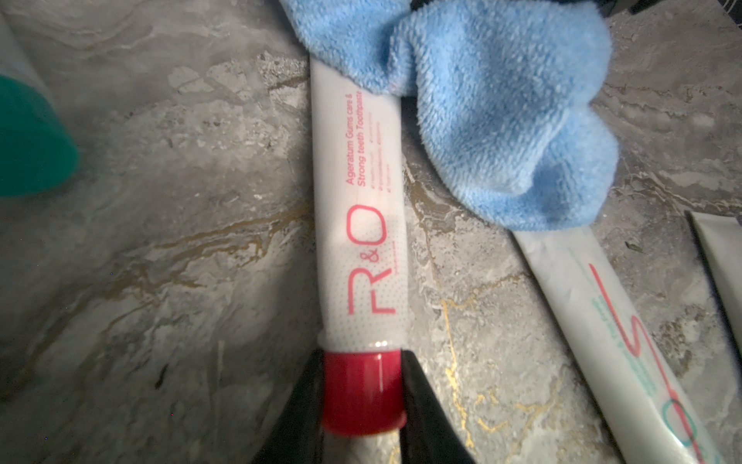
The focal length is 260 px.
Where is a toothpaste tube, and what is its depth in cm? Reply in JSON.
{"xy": [356, 118], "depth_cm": 10.6}
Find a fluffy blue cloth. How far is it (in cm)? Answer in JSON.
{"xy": [503, 65], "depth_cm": 9.8}
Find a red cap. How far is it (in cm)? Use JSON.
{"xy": [364, 405], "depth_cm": 7.4}
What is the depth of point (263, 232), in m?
0.104
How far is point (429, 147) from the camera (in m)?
0.118
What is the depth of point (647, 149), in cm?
19.0
